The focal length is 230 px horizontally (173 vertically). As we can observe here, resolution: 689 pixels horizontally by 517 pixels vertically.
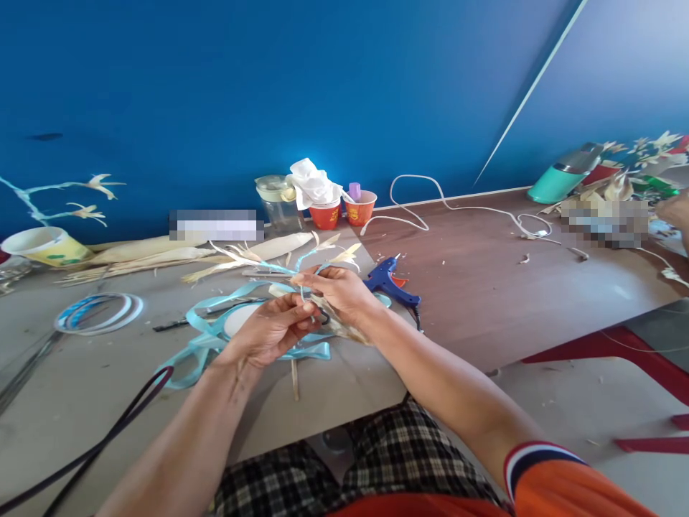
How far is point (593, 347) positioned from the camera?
630mm

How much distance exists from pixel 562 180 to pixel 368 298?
695mm

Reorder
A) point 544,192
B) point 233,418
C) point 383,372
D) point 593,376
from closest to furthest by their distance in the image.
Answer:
point 233,418, point 383,372, point 544,192, point 593,376

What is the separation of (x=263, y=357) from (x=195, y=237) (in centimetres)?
37.0

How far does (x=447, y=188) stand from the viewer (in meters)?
0.60

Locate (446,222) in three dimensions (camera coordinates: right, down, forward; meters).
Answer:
(0.255, -0.120, 0.553)

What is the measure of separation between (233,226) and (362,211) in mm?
281

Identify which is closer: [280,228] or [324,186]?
[324,186]

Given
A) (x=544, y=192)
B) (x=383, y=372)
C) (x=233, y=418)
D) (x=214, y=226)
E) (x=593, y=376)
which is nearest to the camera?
(x=233, y=418)

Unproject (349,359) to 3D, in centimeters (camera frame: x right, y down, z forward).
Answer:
(0.7, 18.4, 31.3)

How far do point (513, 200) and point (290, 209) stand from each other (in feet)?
2.12

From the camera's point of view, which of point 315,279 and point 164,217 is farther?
point 164,217

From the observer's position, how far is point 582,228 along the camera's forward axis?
550 millimetres

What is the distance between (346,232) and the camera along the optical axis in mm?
532

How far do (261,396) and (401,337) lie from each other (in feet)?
0.66

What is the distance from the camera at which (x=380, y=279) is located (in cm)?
39.2

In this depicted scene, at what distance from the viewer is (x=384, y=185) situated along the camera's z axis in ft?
1.90

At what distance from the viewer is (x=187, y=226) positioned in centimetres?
48.0

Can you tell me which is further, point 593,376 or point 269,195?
point 593,376

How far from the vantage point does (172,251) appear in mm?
462

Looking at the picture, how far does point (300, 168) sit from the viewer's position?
40.6cm

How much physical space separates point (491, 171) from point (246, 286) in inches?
27.18

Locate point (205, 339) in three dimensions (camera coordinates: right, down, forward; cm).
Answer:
(-18.4, 14.4, 31.7)
